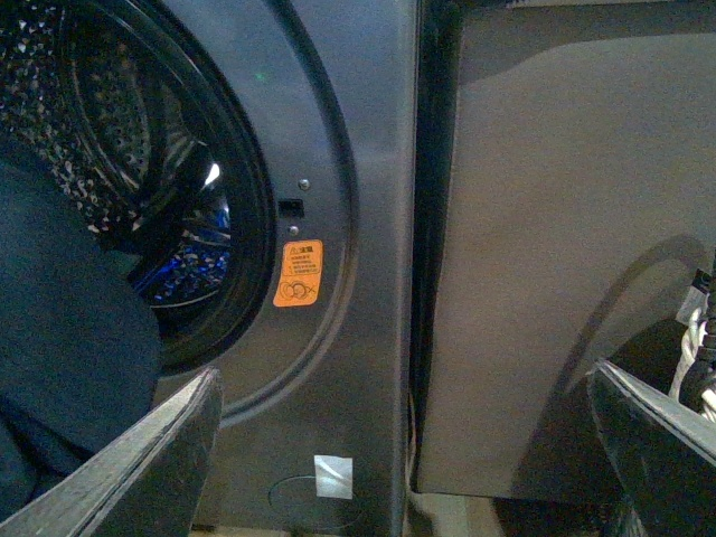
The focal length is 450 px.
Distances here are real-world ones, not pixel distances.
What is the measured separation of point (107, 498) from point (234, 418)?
0.403m

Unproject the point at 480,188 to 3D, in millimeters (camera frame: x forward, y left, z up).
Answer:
(324, -89, 62)

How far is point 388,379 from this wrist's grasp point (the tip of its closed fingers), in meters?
0.299

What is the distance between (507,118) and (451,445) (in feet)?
1.124

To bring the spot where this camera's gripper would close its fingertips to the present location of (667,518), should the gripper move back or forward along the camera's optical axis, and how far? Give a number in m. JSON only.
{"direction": "back", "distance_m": 0.022}

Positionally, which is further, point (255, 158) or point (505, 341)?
point (505, 341)

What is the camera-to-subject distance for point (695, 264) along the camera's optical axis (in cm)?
33.3

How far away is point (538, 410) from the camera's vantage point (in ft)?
1.400

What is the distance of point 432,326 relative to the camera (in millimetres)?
393

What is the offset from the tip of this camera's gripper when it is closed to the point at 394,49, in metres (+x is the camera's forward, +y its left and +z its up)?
(0.161, -0.013, 0.155)

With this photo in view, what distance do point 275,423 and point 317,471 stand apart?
77 millimetres

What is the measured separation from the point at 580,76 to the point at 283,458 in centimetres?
42.6

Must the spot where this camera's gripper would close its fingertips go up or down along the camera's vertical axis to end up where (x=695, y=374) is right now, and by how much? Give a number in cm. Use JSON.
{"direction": "down", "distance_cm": 3.4}

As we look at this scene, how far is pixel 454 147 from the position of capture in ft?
1.019

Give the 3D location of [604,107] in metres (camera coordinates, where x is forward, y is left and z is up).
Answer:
(0.287, -0.160, 0.108)

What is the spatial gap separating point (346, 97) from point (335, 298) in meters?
0.153

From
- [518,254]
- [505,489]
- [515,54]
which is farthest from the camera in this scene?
[505,489]

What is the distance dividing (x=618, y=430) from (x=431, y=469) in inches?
18.36

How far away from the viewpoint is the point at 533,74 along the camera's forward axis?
28.2 cm

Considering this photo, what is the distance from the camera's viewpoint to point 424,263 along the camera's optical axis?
374 mm

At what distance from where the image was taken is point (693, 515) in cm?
7.2

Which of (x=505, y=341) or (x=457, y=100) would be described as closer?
(x=457, y=100)

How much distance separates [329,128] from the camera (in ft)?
0.958

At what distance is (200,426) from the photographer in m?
0.090

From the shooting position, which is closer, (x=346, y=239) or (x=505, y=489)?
(x=346, y=239)

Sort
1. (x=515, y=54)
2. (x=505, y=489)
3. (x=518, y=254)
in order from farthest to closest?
(x=505, y=489)
(x=518, y=254)
(x=515, y=54)

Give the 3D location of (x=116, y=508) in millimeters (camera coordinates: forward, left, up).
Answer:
(66, 36, -35)
